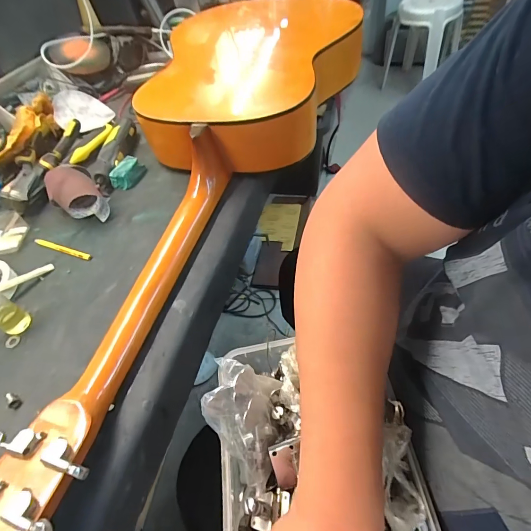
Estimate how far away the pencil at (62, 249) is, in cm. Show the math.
Edges: (34, 240), (92, 258)
Actual size across the view ≈ 8.5 cm
Size in the image = √((92 − 34)² + (258 − 240)²) = 61 px
Focal length ≈ 330 px
Depth = focal length × actual size / size in the image = 330 × 8.5 / 61 = 46.0 cm
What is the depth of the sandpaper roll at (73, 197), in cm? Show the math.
Edges: (47, 171), (109, 217)
Actual size across the view ≈ 11.8 cm
Size in the image = √((109 − 47)² + (217 − 171)²) = 77 px
Depth = focal length × actual size / size in the image = 330 × 11.8 / 77 = 50.6 cm
